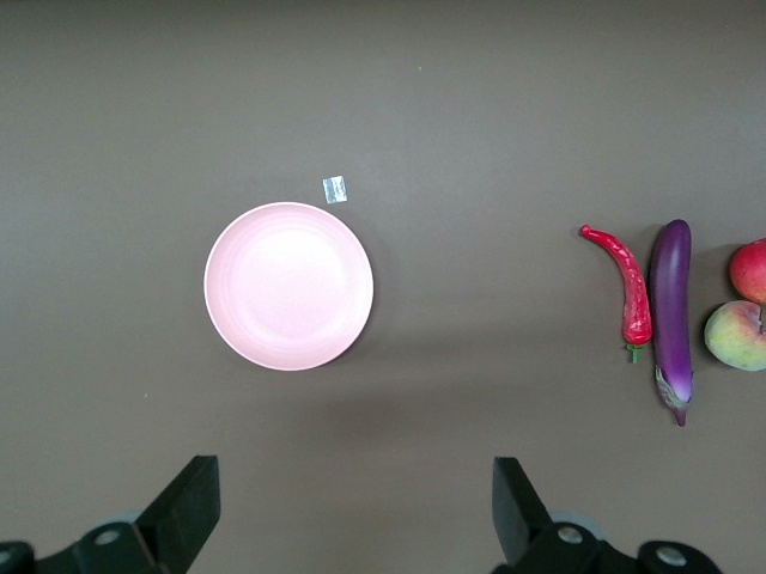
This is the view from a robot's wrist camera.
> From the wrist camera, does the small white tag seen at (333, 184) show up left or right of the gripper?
left
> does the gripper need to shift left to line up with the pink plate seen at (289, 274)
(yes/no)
yes
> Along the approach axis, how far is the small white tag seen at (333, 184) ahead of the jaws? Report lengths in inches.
16 in
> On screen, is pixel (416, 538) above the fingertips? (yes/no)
no
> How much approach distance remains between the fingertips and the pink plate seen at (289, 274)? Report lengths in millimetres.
396 mm
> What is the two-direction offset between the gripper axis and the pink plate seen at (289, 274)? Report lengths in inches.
left: 4 in, up: 2 in
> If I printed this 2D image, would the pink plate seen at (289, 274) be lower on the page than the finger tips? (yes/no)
no
